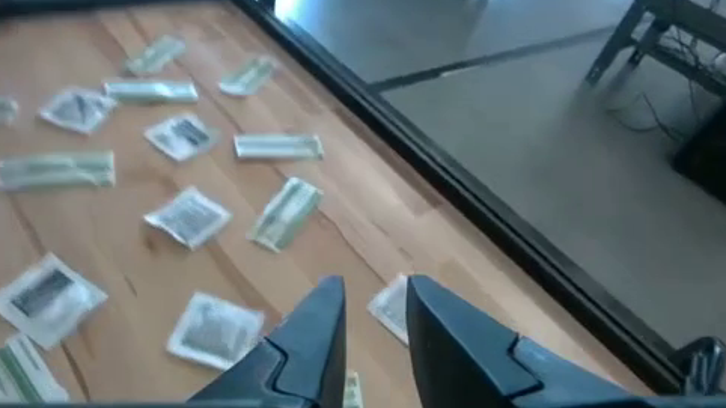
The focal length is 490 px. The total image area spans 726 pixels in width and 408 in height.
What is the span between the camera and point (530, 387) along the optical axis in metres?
0.061

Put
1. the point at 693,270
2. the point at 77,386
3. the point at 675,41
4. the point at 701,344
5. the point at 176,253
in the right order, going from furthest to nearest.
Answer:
the point at 675,41 → the point at 693,270 → the point at 701,344 → the point at 176,253 → the point at 77,386

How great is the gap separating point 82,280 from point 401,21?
2790 millimetres

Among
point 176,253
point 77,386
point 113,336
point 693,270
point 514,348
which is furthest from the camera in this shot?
point 693,270

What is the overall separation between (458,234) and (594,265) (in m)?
1.565

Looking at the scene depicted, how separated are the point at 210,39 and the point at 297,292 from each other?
1.251ft

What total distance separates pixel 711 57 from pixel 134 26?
306.2 centimetres

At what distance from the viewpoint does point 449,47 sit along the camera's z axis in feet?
9.170

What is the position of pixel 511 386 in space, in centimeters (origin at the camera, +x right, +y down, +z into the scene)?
(1.9, 2.3, 6.2)

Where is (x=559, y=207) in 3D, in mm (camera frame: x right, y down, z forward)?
(797, 13, 2033)

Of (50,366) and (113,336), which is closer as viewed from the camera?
(50,366)

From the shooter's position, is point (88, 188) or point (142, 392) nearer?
point (142, 392)

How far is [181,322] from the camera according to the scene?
1.114 feet

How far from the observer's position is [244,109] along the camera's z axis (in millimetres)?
528

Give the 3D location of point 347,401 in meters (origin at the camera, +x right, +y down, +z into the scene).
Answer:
(-0.011, 0.135, 0.333)

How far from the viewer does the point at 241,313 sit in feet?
1.170

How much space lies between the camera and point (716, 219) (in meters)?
2.253

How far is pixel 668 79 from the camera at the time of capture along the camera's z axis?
3168 millimetres

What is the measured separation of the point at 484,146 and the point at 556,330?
6.065ft

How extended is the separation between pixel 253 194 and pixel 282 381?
0.395 metres

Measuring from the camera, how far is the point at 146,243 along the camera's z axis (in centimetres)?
37.8

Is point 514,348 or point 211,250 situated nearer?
point 514,348

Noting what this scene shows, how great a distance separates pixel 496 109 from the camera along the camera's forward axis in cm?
244.5
